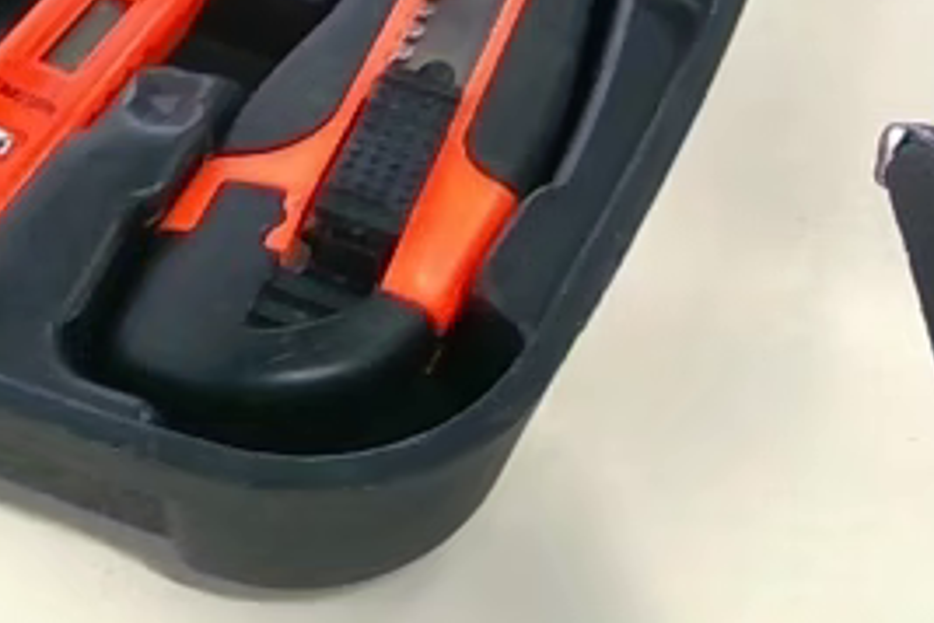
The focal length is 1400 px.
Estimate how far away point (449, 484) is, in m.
0.142
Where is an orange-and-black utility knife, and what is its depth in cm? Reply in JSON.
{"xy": [327, 239], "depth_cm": 16.5}
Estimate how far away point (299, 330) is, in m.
0.156
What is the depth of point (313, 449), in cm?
15.4
